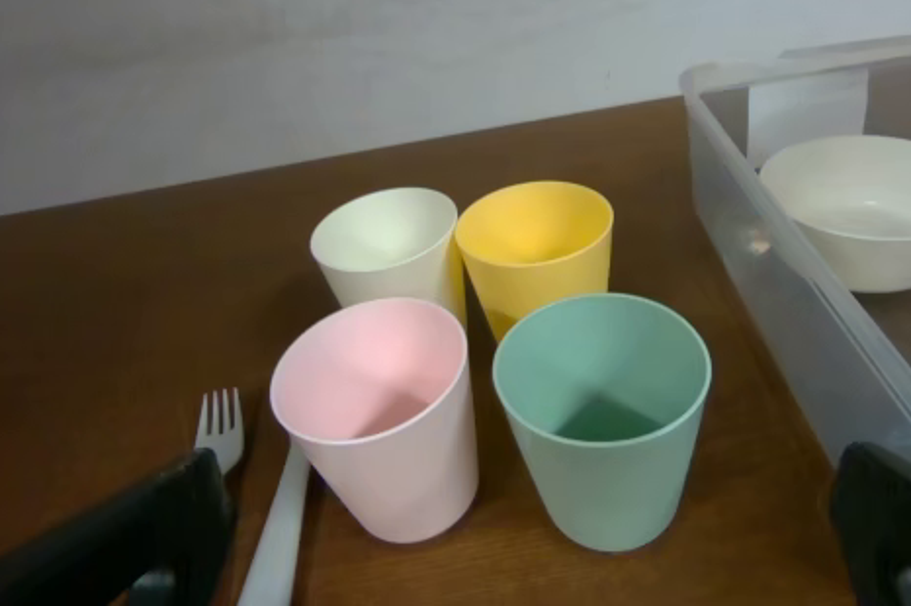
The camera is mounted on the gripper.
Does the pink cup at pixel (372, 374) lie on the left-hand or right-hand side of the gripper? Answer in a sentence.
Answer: Horizontally, the pink cup at pixel (372, 374) is offset from the gripper to the left.
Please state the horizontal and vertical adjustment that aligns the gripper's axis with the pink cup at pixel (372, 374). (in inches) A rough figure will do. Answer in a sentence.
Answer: The gripper should go 3 in to the left and 4 in down.
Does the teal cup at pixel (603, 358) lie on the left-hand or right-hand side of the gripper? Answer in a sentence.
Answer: Horizontally, the teal cup at pixel (603, 358) is offset from the gripper to the right.
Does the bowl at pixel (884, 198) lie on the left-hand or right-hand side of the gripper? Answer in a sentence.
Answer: Horizontally, the bowl at pixel (884, 198) is offset from the gripper to the right.
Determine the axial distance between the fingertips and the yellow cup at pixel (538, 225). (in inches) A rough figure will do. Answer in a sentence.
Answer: Only counting the approach direction, the yellow cup at pixel (538, 225) is forward of the fingertip plane by 10 in.
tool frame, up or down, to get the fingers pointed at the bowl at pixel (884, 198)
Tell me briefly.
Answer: It's down in the gripper's frame.
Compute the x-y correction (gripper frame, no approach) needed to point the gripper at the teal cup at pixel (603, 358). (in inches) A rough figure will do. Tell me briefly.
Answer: You'd move 1 in to the right and 3 in down.
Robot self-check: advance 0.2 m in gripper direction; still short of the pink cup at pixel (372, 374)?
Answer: No
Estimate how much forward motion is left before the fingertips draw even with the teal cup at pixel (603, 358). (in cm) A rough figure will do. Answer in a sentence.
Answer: The gripper's remaining advance to be level with the teal cup at pixel (603, 358) is 15 cm.
